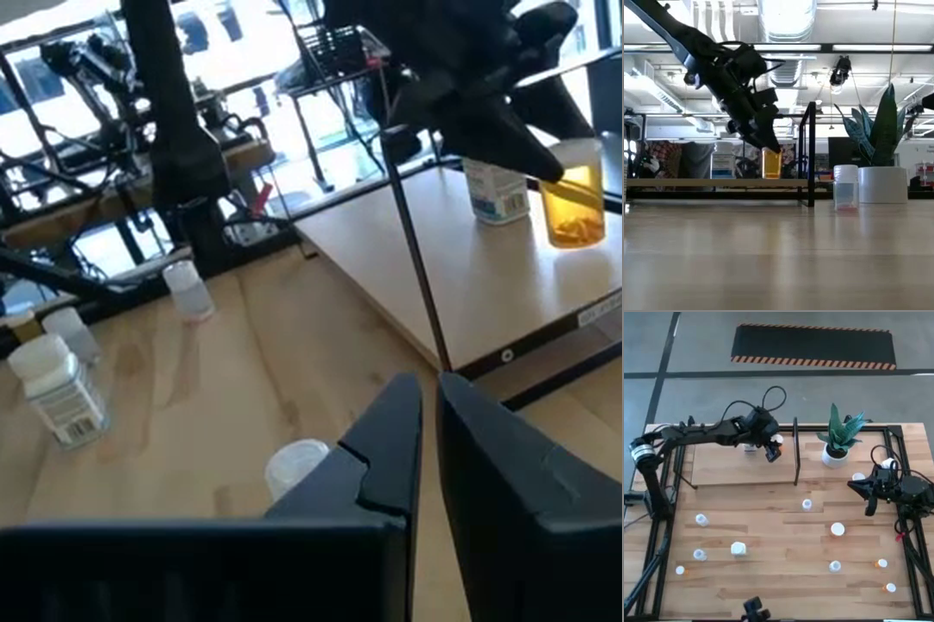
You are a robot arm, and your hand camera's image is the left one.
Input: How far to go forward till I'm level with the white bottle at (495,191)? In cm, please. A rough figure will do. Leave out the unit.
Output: 35
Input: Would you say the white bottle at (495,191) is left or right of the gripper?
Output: right
